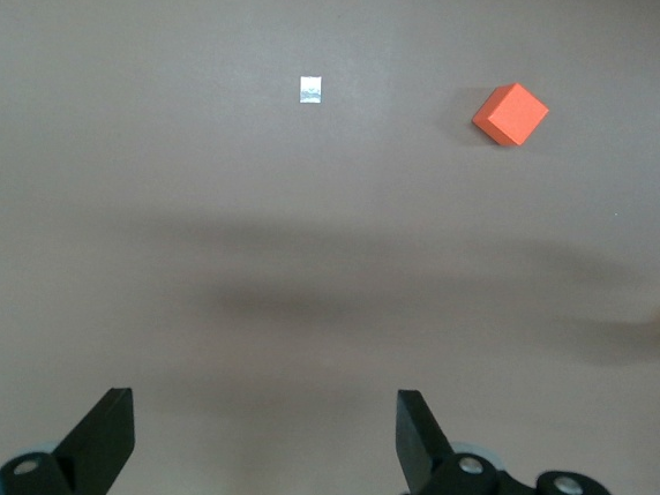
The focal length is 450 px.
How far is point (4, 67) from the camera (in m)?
0.519
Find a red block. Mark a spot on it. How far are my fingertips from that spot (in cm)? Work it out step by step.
Where the fingertips would meet: pixel (266, 400), depth ≈ 16.4 cm
Red block: pixel (510, 115), depth ≈ 48.5 cm
Forward = object depth - fingertip depth = 48.5 - 16.4 = 32.1 cm
Right of the fingertips ≈ 24.6 cm
Down from the fingertips ≈ -18.8 cm
Total distance = √(forward² + right² + down²) = √(32.1² + 24.6² + (-18.8)²) = 44.6 cm
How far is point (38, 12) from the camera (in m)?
0.507
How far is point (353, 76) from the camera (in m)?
0.522
